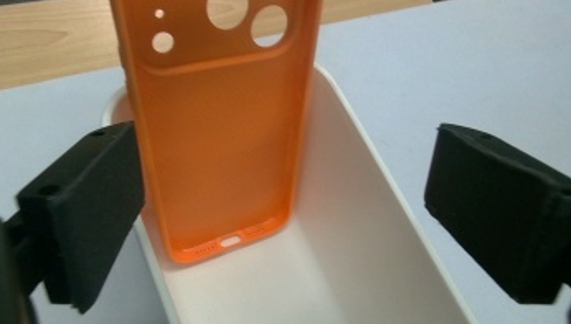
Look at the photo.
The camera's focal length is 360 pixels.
**Question:** How far does the upright orange silicone phone case located at column 221, row 116 lie from the point of view of this shot?
[A] 37 centimetres
[B] 58 centimetres
[C] 15 centimetres
[D] 24 centimetres
**Answer:** [C]

**Question:** Tell me the distance from the viewpoint to the white plastic bin located at column 373, row 223.
[A] 10 centimetres
[B] 16 centimetres
[C] 6 centimetres
[D] 25 centimetres
**Answer:** [B]

**Question:** I'm wondering how far the white plastic bin located at column 373, row 223 is from the upright orange silicone phone case located at column 221, row 116.
[A] 14 centimetres
[B] 8 centimetres
**Answer:** [B]

**Question:** Distance of the point at column 566, row 184 from the lens?
[A] 7 centimetres
[B] 2 centimetres
[C] 4 centimetres
[D] 15 centimetres
**Answer:** [A]

**Question:** Check whether the distance from the camera to the point at column 411, row 30 is below 17 centimetres.
[A] No
[B] Yes
**Answer:** [A]

**Question:** Tell me how far into the scene the point at column 83, row 233 sits, measured from the camera.
[A] 7 centimetres
[B] 32 centimetres
[C] 70 centimetres
[D] 15 centimetres
**Answer:** [A]

**Question:** Let me know the depth of the point at column 522, row 50.
[A] 18 centimetres
[B] 38 centimetres
**Answer:** [B]

